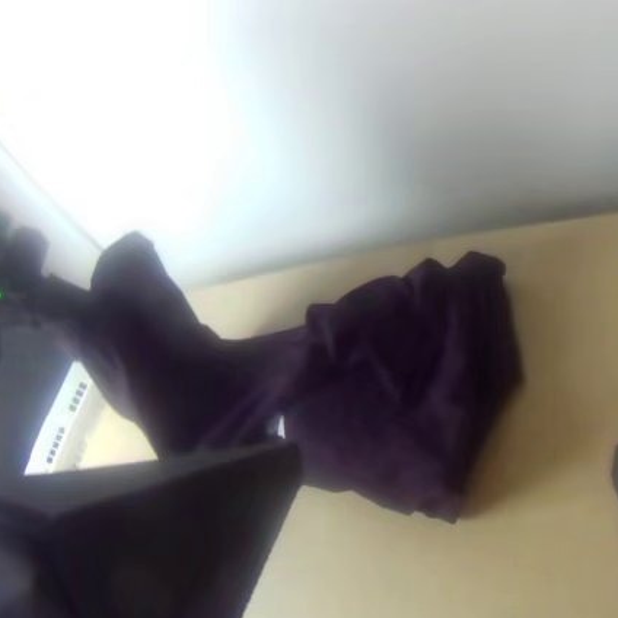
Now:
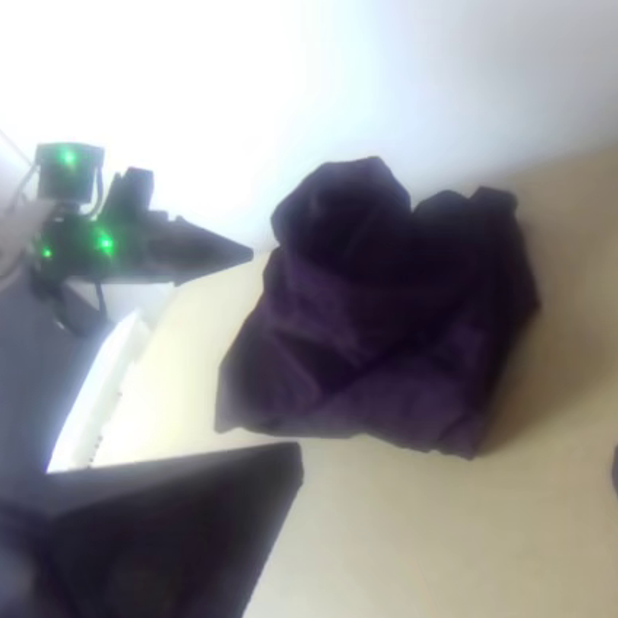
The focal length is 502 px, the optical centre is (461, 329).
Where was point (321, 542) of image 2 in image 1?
[310, 586]
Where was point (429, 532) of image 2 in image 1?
[413, 586]
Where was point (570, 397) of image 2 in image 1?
[547, 472]
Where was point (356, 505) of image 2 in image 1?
[343, 553]
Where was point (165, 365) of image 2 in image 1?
hidden
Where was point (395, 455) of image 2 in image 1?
[381, 510]
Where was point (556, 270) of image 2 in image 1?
[539, 341]
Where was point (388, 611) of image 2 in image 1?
out of view
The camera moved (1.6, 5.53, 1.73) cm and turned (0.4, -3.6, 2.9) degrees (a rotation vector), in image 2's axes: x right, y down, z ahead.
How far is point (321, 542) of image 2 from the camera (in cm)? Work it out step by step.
Match in image 1: (310, 586)
Lens distortion: too large to triangulate
Depth by eye ≈ 34.3 cm
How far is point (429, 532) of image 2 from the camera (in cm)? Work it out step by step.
Match in image 1: (413, 586)
Lens distortion: too large to triangulate
Depth by eye ≈ 30.8 cm
